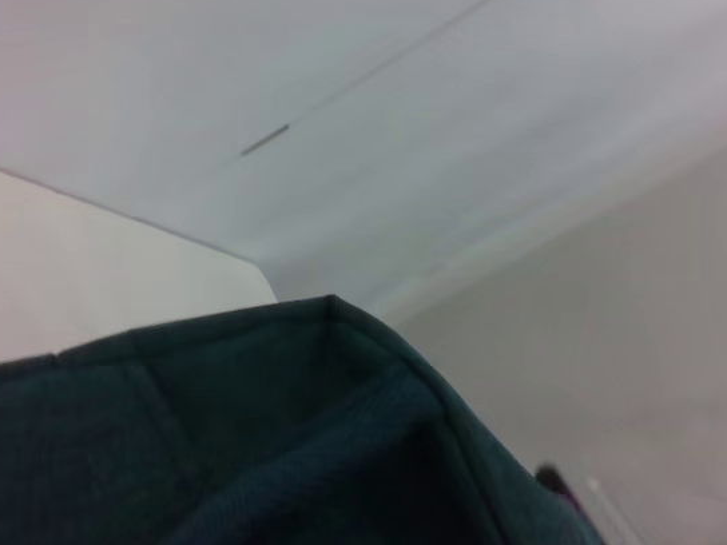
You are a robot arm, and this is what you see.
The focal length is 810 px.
**Question:** Give the depth of point (x=221, y=24) relative to the camera. (in cm) Reply in plain English.
**Answer:** Point (x=221, y=24) is at a depth of 46.8 cm.

**Question:** the depth at point (x=433, y=351), in cm? Reply in plain English.
**Answer:** In camera coordinates, point (x=433, y=351) has a depth of 172.2 cm.

**Question:** Depth-wise, point (x=666, y=384) or point (x=222, y=27): which comes first? Reply in plain English.
**Answer:** In this photo, of point (x=666, y=384) and point (x=222, y=27), the one closer to the camera is point (x=222, y=27).

**Question:** distance from camera to point (x=179, y=301), in cm? Reply in plain English.
**Answer:** In this image, the depth of point (x=179, y=301) is roughly 65.9 cm.

**Question:** From point (x=179, y=301), how far is point (x=174, y=198), in cm? Reply in plain English.
**Answer:** Taking depth into account, point (x=179, y=301) and point (x=174, y=198) are 8.4 cm apart.

**Question:** How far from the camera would you say point (x=588, y=472) is, in cm? Reply in plain English.
**Answer:** Point (x=588, y=472) is at a depth of 166.1 cm.

**Question:** distance camera point (x=174, y=198)
(in cm) Reply in plain English.
**Answer:** Along the camera's viewing axis, point (x=174, y=198) is 64.7 cm out.

